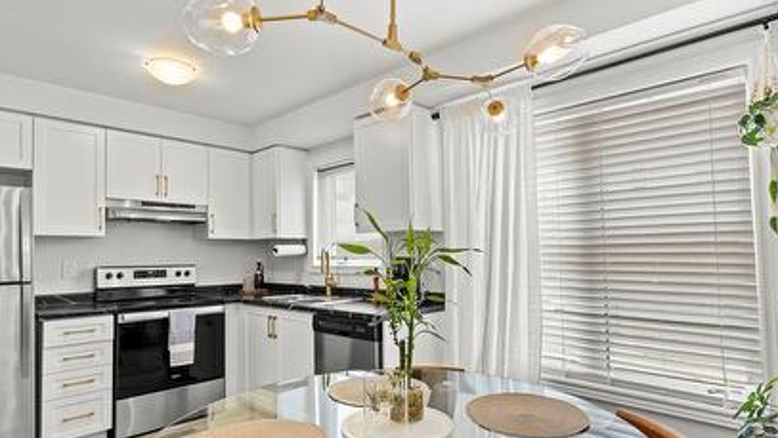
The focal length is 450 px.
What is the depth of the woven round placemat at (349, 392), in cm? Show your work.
Opposite edges: (328, 389), (371, 390)
Physical size ≈ 16.3 cm
Size in pixels = sqrt((371 - 328)^2 + (390 - 389)^2) = 43 px
Distance = focal length * physical size / size in pixels = 450 * 16.3 / 43 = 170.6 cm
